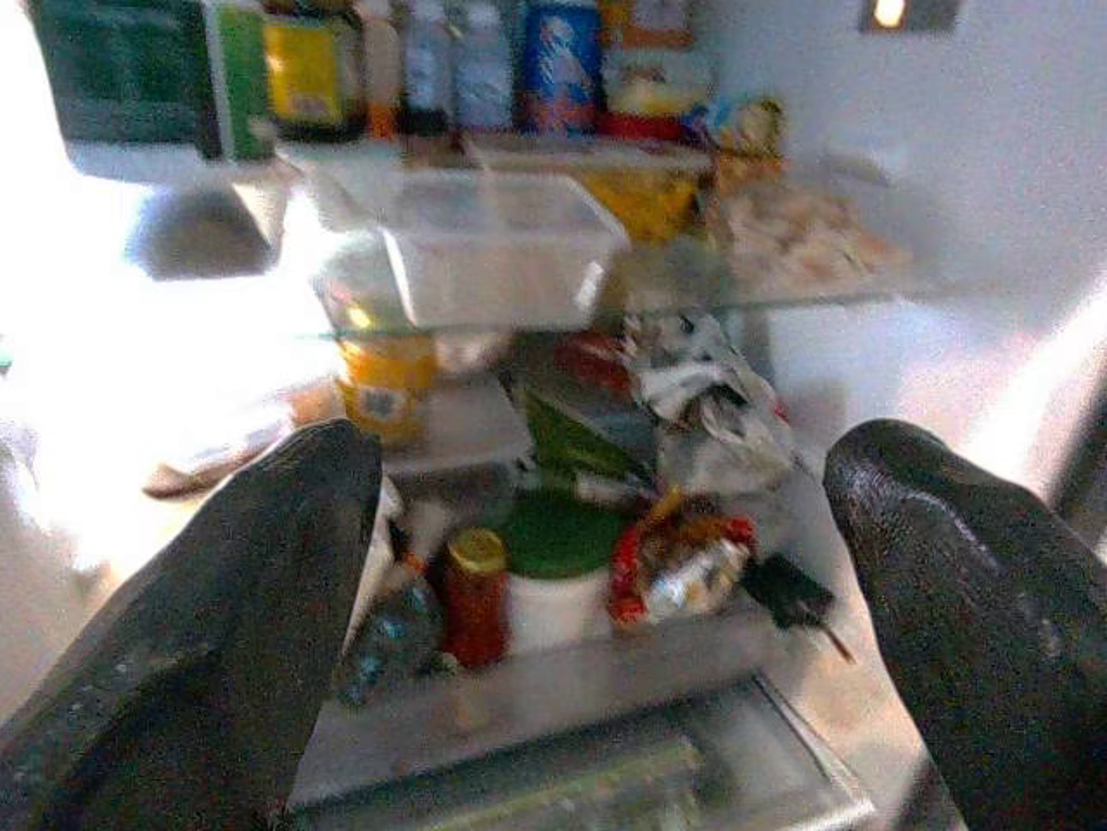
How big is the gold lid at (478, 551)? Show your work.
Real size: about 3.4 cm
Opposite edges: (450, 551), (504, 551)
Apparent size = 504 - 450 = 54 px
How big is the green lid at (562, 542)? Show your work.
Real size: about 7.8 cm
Opposite edges: (502, 524), (610, 557)
Apparent size = sqrt((610 - 502)^2 + (557 - 524)^2) = 113 px
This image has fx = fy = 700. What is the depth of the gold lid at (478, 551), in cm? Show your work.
Distance from the camera = focal length * real size / apparent size = 700 * 3.4 / 54 = 44.1 cm
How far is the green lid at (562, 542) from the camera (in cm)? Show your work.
Distance from the camera = focal length * real size / apparent size = 700 * 7.8 / 113 = 48.3 cm
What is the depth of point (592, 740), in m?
0.54
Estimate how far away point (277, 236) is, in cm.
35.2
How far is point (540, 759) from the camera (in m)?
0.52
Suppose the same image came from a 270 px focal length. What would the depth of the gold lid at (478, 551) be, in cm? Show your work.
Distance from the camera = focal length * real size / apparent size = 270 * 3.4 / 54 = 17.0 cm
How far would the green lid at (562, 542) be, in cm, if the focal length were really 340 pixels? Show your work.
Distance from the camera = focal length * real size / apparent size = 340 * 7.8 / 113 = 23.5 cm
